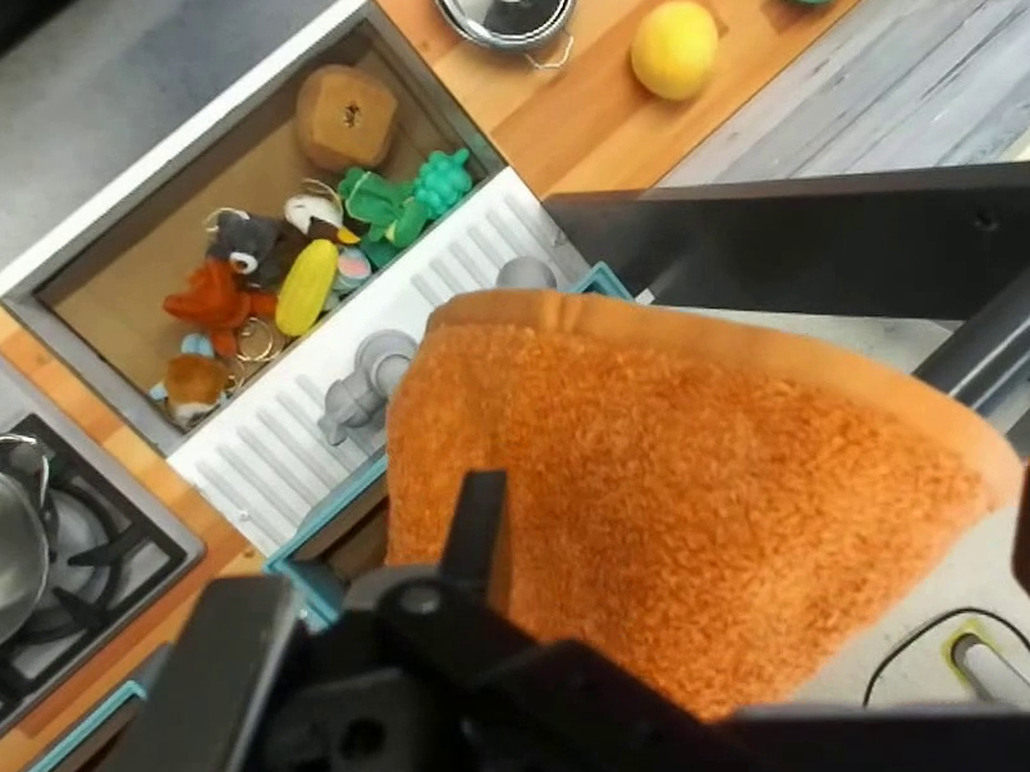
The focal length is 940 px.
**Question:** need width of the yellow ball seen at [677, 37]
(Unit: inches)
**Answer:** Around 2.3in

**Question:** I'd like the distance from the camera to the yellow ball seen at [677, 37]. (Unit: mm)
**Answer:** Around 653mm

